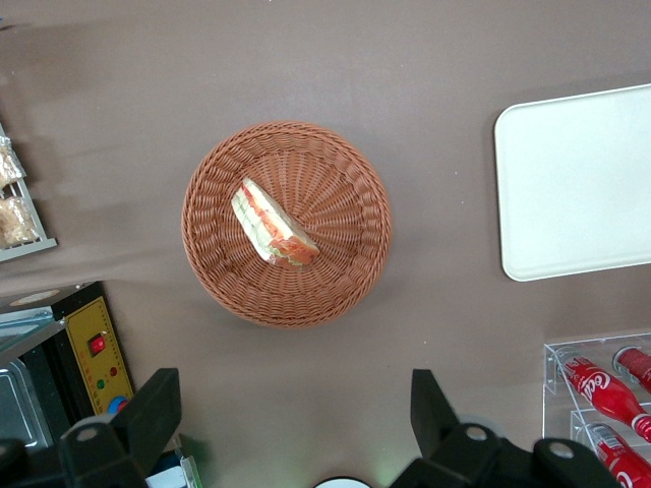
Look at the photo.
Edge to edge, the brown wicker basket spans 29.1 cm.
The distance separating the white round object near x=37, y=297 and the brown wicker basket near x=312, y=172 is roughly 44.7 cm.
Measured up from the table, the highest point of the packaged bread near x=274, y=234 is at 13.0 cm.
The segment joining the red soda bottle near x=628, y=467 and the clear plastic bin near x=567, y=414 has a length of 16.3 cm.
